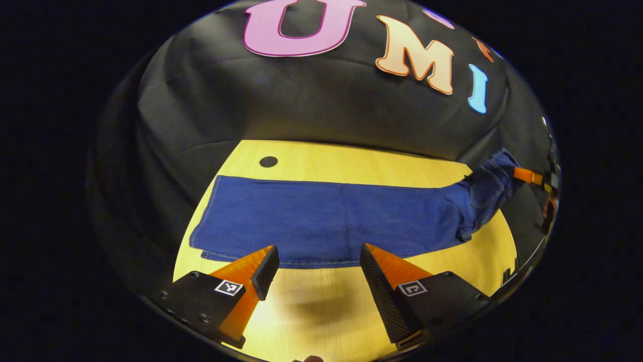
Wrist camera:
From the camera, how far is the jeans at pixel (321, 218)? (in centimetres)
It's roughly 31.1 centimetres from the lens.

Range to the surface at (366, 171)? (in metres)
0.441 metres or so.

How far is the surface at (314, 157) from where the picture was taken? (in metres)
Its depth is about 0.462 metres.

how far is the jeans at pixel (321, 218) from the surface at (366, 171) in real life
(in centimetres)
Around 21.6 centimetres, point to point.

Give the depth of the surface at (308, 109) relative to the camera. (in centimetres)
That's 41.6 centimetres.

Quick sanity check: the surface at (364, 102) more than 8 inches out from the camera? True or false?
True.

